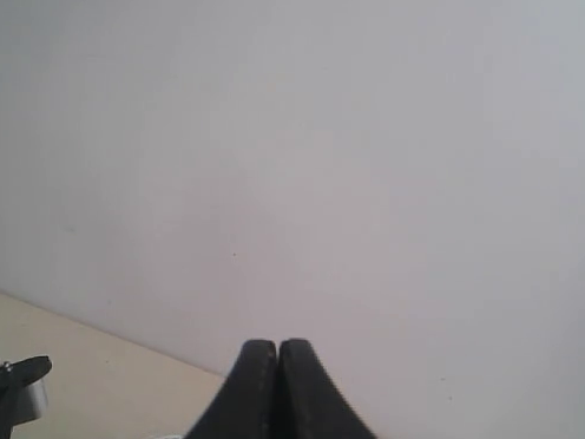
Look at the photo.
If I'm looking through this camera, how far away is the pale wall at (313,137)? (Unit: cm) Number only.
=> 68.8
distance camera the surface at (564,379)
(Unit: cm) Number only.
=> 68.0
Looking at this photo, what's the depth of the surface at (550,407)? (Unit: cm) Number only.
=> 69.0
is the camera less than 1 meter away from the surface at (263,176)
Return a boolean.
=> true
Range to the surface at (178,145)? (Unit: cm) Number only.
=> 72.6
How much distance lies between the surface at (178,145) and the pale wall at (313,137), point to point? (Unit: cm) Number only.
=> 17.2
